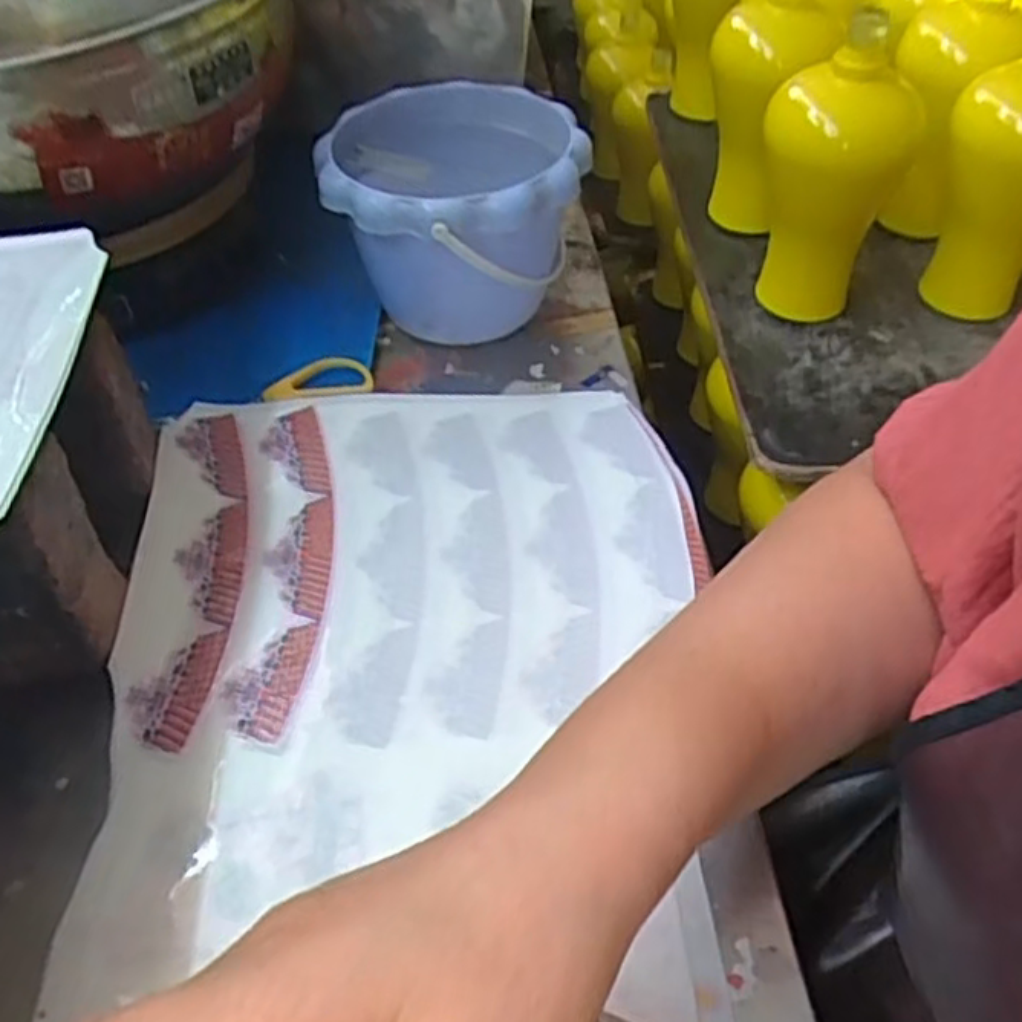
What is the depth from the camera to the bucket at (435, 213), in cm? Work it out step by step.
Edges: (313, 165), (591, 165)
Real span parallel to the image plane: about 17.4 cm
Apparent span = 591 - 313 = 278 px
Focal length: about 930 px
Distance from the camera = focal length * real span / apparent span = 930 * 17.4 / 278 = 58.2 cm
